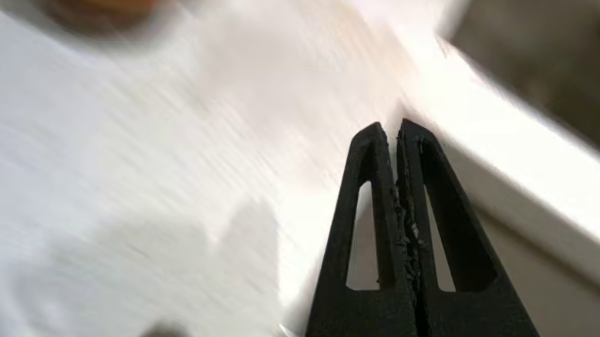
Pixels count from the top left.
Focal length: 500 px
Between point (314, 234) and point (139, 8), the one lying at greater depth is point (139, 8).
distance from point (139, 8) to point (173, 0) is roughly 0.037 metres
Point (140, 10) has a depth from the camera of 0.335 metres.
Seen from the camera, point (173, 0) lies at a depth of 0.363 metres.
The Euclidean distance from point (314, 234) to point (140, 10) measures 0.186 metres.
